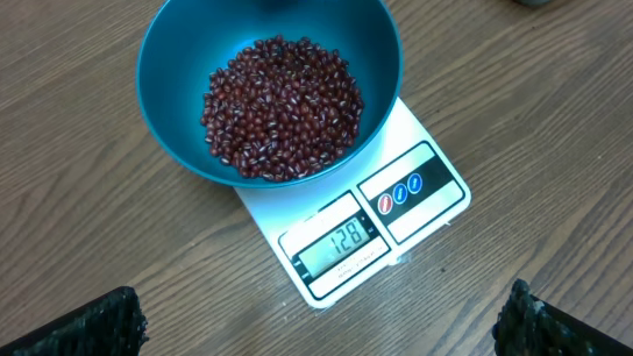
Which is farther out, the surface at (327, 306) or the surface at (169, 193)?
The surface at (169, 193).
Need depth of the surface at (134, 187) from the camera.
Roughly 32.9 cm.
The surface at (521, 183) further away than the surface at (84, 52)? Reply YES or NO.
NO.
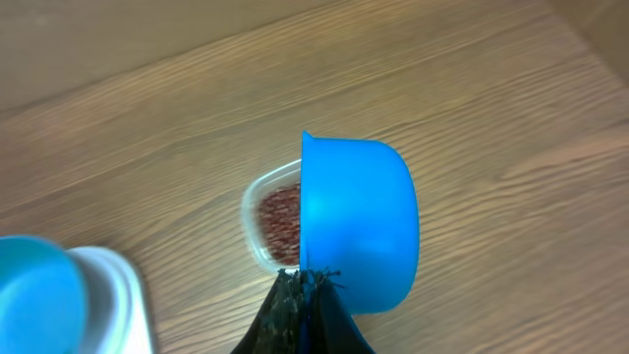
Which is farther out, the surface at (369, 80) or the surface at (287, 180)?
The surface at (369, 80).
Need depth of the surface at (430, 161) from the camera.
Roughly 43.4 cm.
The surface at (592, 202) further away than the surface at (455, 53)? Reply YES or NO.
NO.
